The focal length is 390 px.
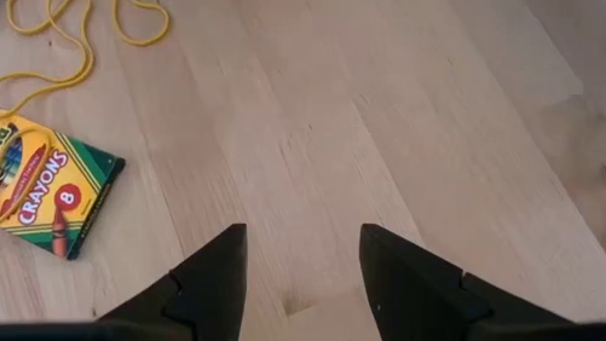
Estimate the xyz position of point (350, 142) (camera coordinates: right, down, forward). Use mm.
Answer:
(30, -19, 261)

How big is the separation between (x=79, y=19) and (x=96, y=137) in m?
0.098

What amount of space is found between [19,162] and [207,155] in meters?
0.125

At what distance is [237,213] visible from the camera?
0.816ft

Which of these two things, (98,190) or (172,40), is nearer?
(98,190)

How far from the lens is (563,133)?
0.262 meters

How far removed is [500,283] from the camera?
0.239m

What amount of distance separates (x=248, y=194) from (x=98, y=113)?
12.3 cm

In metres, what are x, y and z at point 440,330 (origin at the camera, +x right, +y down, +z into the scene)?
(0.024, 0.028, 0.069)

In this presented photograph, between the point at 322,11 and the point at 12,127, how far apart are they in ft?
0.757

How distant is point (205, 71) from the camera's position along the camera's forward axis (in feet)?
0.897

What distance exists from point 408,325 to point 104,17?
11.99 inches

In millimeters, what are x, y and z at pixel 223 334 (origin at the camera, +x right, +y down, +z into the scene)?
(-16, 32, 75)

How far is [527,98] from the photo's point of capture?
0.269m

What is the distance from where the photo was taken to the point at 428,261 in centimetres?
8.2

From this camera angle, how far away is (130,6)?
287 millimetres

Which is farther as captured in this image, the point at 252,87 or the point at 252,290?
the point at 252,87

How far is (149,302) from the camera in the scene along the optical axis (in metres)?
0.061

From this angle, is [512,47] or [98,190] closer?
[98,190]

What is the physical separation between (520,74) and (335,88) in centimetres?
12.3

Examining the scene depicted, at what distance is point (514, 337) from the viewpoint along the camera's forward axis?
5.4cm
